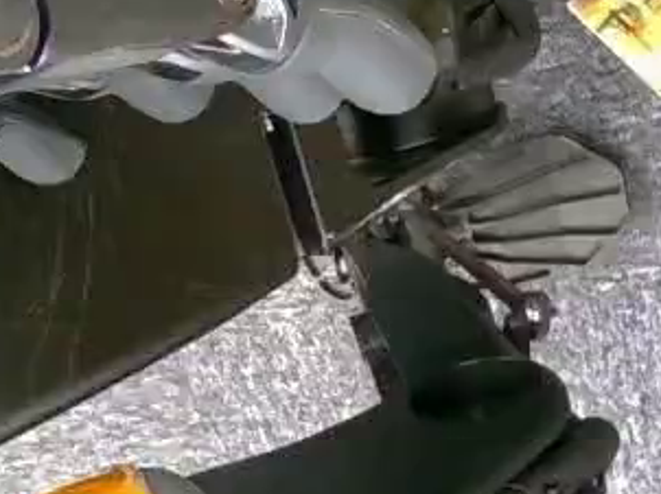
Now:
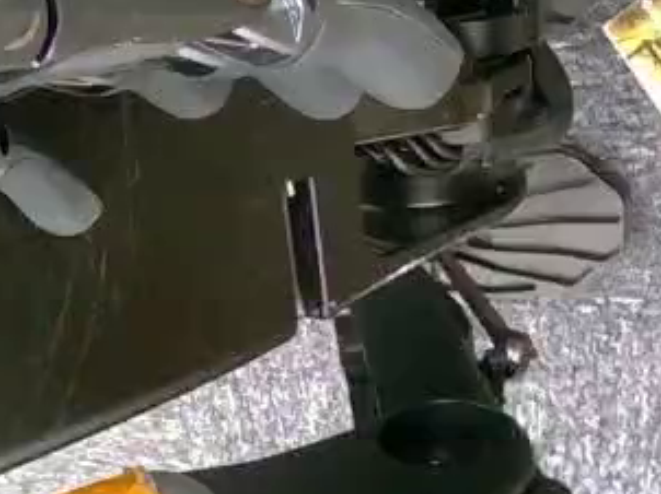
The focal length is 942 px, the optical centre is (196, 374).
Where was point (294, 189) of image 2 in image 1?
[273, 124]
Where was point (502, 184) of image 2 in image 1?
[485, 116]
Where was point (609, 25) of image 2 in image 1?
[573, 2]
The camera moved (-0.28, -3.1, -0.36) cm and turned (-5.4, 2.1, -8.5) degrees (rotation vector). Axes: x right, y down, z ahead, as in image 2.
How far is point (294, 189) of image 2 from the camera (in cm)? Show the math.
Match in image 1: (273, 124)
Lens distortion: small
With the camera's turn undone = (273, 124) rotated by (5.4, -2.1, 8.5) degrees = (284, 40)
Disparity in y = 40 - 189 = -149 px
Pixels from centre = 40 - 374 = -334 px
Depth = (focal length × move down - pixels from centre × move ahead) / disparity = (942 × (-3.1) - (-334) × (-0.36)) / (-149) = (-2920.2 - 120.24) / (-149) = -3040.44 / (-149) = 20.4 cm
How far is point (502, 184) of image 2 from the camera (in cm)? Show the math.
Match in image 1: (485, 116)
Lens distortion: small
With the camera's turn undone = (485, 116) rotated by (5.4, -2.1, 8.5) degrees = (497, 66)
Disparity in y = 66 - 184 = -118 px
Pixels from centre = 66 - 374 = -308 px
Depth = (focal length × move down - pixels from centre × move ahead) / disparity = (942 × (-3.1) - (-308) × (-0.36)) / (-118) = (-2920.2 - 110.88) / (-118) = -3031.08 / (-118) = 25.7 cm
